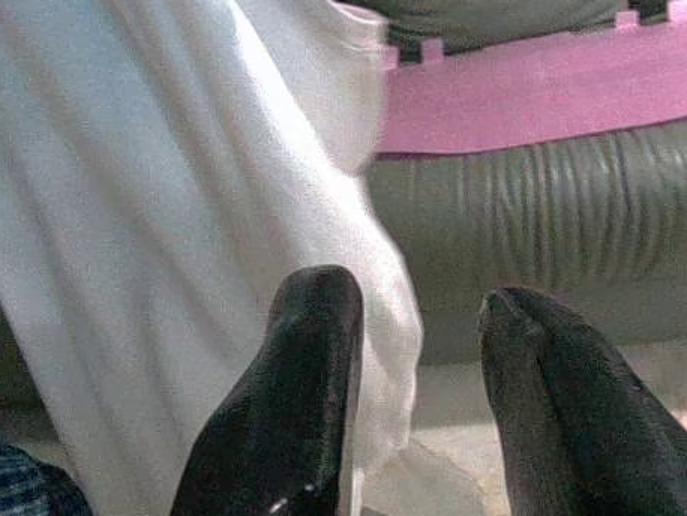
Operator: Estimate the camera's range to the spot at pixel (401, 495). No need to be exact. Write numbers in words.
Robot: eighty-three centimetres
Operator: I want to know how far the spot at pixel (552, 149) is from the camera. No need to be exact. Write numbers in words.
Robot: seventy-one centimetres
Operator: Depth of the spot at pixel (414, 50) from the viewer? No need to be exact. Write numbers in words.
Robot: one hundred centimetres
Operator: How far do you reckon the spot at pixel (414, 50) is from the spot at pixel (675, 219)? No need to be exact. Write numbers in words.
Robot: fifty-two centimetres
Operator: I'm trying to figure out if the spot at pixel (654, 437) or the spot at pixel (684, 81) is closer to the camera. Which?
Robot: the spot at pixel (654, 437)
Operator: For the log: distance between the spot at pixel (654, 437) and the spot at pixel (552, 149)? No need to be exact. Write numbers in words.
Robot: seventy centimetres
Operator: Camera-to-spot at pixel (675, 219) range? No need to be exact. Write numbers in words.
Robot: sixty-seven centimetres
